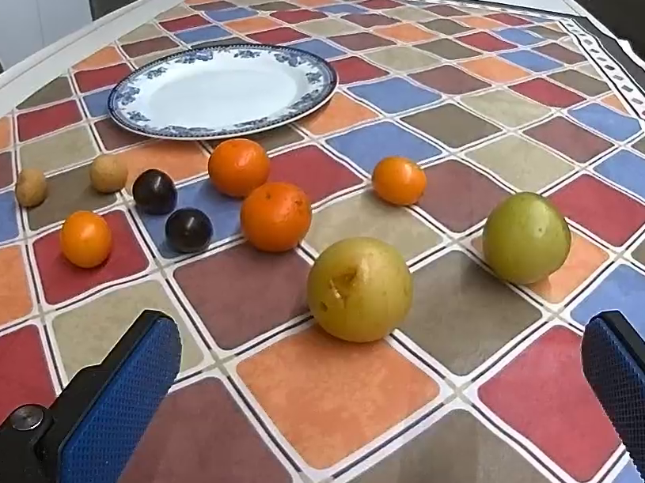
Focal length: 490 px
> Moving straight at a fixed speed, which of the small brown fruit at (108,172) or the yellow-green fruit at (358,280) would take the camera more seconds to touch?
The small brown fruit.
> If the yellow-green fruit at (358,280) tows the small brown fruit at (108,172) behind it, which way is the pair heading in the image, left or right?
Right.
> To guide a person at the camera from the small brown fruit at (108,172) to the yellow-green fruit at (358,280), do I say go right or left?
Right.
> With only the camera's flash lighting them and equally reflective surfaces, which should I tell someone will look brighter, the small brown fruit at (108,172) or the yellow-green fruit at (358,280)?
The yellow-green fruit.
